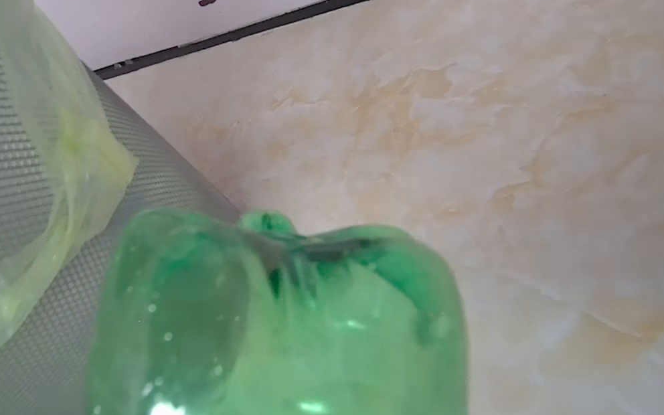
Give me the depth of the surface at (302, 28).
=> About 17.8 inches
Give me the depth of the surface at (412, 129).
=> About 13.9 inches
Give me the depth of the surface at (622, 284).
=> About 10.5 inches
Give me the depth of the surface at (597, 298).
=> About 10.5 inches
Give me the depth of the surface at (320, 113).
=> About 15.7 inches
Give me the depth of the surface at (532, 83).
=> About 13.1 inches
